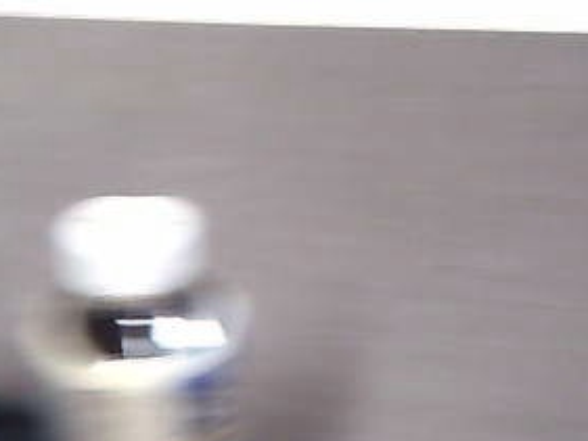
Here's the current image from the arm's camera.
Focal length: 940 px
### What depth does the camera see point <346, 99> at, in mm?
Around 705 mm.

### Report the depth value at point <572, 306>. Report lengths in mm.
Point <572, 306> sits about 549 mm away.

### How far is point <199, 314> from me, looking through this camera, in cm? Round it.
I'd say 29 cm.

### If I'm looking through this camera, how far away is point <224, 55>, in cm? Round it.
It's about 75 cm away.

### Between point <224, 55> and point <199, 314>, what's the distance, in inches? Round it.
roughly 19 in

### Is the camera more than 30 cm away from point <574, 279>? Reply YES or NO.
YES.

